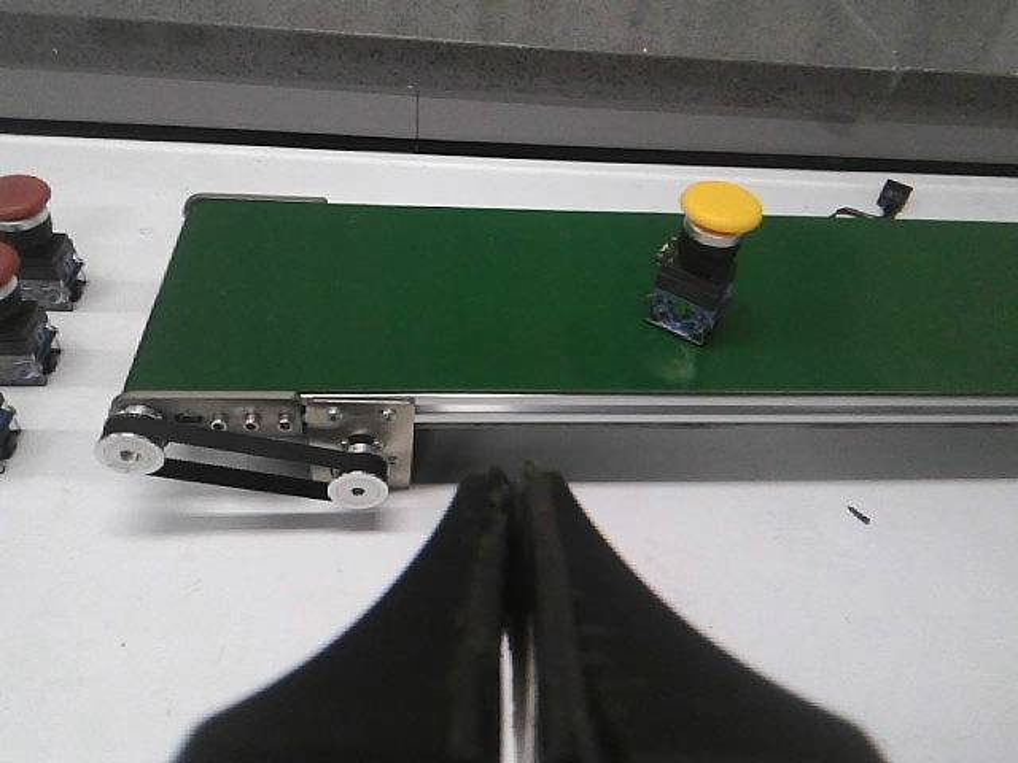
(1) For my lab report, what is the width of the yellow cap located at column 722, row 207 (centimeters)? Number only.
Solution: 3.8
